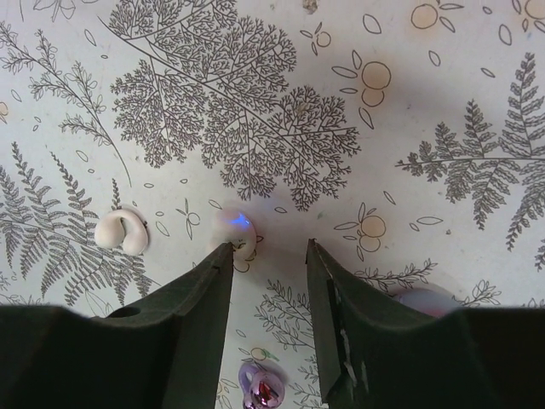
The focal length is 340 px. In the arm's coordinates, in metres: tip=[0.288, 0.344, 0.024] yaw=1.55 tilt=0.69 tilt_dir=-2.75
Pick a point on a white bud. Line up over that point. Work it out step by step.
White bud: pixel (239, 225)
Going straight down, the gripper lands at: (275, 244)
Error right in the picture ≈ -0.017 m
Error up in the picture ≈ 0.009 m
Picture right, in the arm's axes = (cos(yaw), sin(yaw)) = (cos(1.55), sin(1.55)) = (0.021, 1.000)
Picture up, in the arm's axes = (-sin(yaw), cos(yaw)) = (-1.000, 0.021)
Move = error right × picture right + error up × picture up = -0.017 × (0.021, 1.000) + 0.009 × (-1.000, 0.021) = (-0.009, -0.017) m
New position = tip + move = (0.288, 0.344) + (-0.009, -0.017) = (0.279, 0.327) m
Length of the move = √((-0.009)² + (-0.017)²) = 0.019 m
Already lined up (within 0.02 m)? 0.019 < 0.02, so yes
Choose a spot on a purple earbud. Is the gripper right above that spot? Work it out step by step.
Purple earbud: pixel (262, 393)
Going straight down, the gripper lands at: (275, 244)
Error right in the picture ≈ -0.003 m
Error up in the picture ≈ -0.077 m
Picture right, in the arm's axes = (cos(yaw), sin(yaw)) = (cos(1.55), sin(1.55)) = (0.021, 1.000)
Picture up, in the arm's axes = (-sin(yaw), cos(yaw)) = (-1.000, 0.021)
Move = error right × picture right + error up × picture up = -0.003 × (0.021, 1.000) + (-0.077) × (-1.000, 0.021) = (0.077, -0.005) m
New position = tip + move = (0.288, 0.344) + (0.077, -0.005) = (0.365, 0.339) m
Length of the move = √(0.077² + (-0.005)²) = 0.077 m
Lined up (within 0.02 m)? 0.077 ≥ 0.02, so no
